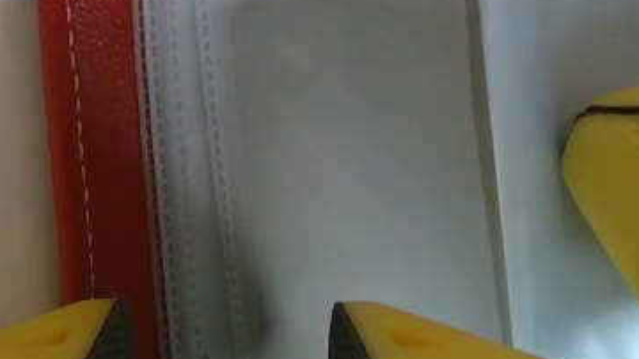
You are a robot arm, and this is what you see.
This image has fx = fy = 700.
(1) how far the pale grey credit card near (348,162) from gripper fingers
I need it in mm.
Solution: 33
